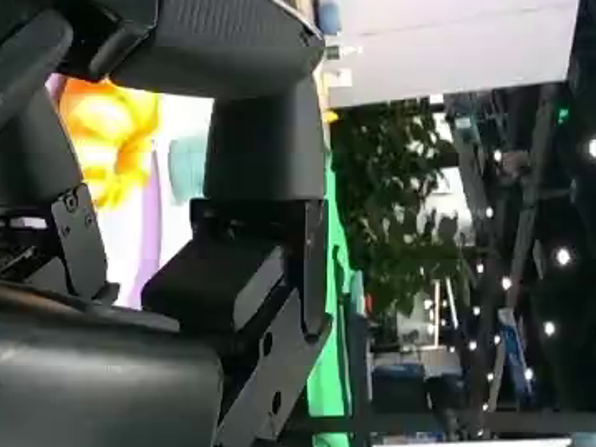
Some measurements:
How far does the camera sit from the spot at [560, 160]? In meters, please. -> 5.17
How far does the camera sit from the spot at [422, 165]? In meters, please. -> 4.49
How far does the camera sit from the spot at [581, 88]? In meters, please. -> 4.89
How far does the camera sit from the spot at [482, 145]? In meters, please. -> 5.20
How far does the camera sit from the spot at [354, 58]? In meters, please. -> 2.56
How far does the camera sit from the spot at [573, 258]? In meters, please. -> 5.45
